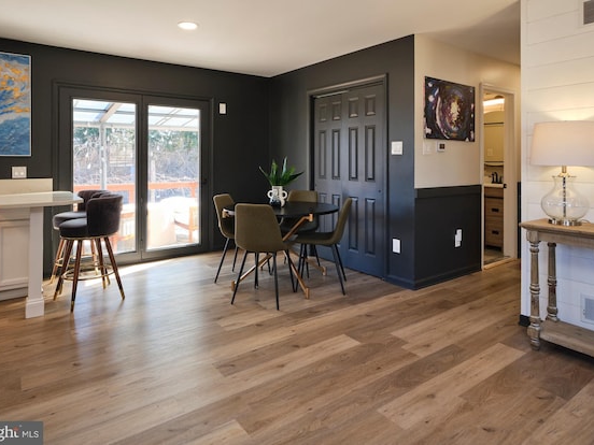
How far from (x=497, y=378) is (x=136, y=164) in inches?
169

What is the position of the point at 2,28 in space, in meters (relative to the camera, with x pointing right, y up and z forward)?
(-2.58, 1.70, 3.86)

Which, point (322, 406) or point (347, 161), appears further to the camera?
point (347, 161)

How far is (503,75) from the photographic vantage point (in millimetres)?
4658

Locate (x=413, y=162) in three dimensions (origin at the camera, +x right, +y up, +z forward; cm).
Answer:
(107, 55, 387)

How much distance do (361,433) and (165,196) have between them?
162 inches

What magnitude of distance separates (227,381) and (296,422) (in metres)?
0.53

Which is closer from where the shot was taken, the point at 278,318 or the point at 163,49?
the point at 278,318

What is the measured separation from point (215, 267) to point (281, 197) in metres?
1.24

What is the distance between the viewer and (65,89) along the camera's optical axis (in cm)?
451

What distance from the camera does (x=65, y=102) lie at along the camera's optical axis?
4.51 m

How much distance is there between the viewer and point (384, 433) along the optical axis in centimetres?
180

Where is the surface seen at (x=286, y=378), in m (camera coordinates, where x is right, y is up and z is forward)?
(-0.05, -0.84, 2.28)

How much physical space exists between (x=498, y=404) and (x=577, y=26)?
232 cm

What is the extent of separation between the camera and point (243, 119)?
574 centimetres

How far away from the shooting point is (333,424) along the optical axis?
1.88 m

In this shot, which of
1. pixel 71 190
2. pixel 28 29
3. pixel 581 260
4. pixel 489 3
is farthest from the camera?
pixel 71 190

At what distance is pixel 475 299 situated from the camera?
11.8ft

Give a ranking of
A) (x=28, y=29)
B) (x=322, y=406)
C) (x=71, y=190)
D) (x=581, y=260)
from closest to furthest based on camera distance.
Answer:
(x=322, y=406) < (x=581, y=260) < (x=28, y=29) < (x=71, y=190)

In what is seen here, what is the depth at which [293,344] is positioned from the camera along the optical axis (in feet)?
8.92

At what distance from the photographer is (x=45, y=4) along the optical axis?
3290 mm

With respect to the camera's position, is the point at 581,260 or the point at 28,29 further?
the point at 28,29

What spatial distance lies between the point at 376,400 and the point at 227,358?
0.93 m
